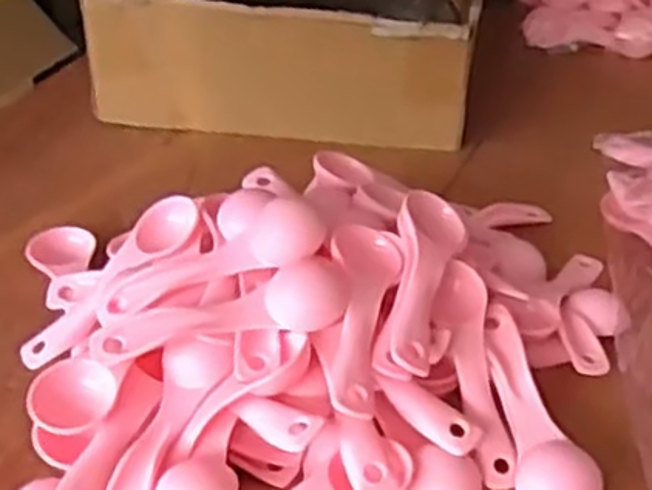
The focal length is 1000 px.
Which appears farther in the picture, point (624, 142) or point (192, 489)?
point (624, 142)

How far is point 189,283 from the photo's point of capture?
47.7cm

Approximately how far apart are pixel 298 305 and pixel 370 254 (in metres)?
0.050

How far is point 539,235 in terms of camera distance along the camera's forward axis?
60.6 cm

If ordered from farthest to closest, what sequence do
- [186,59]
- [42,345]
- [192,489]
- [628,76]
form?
1. [628,76]
2. [186,59]
3. [42,345]
4. [192,489]

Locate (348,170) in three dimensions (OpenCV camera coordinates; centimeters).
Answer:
(1.3, -4.3, 57.7)

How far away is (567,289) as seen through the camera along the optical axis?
53.6 cm

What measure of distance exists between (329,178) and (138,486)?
222mm

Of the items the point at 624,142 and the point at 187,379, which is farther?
the point at 624,142

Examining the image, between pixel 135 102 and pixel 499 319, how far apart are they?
33.7 cm

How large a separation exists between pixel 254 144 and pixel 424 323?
290 millimetres

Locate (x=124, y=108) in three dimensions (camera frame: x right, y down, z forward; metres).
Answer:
(-0.140, -0.095, 0.705)

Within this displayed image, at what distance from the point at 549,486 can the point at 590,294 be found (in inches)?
5.64

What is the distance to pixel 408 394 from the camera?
43.2 cm

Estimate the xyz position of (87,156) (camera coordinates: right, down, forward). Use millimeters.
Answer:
(-159, -59, 678)

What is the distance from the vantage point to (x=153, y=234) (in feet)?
1.690

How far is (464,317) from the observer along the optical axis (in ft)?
1.545

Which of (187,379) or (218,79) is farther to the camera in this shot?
(218,79)

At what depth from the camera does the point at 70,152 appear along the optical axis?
0.686 meters

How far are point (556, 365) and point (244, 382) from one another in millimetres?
160

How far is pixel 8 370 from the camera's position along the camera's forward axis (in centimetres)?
50.0

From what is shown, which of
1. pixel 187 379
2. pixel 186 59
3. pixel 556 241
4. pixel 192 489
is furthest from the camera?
pixel 186 59

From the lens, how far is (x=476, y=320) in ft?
1.546
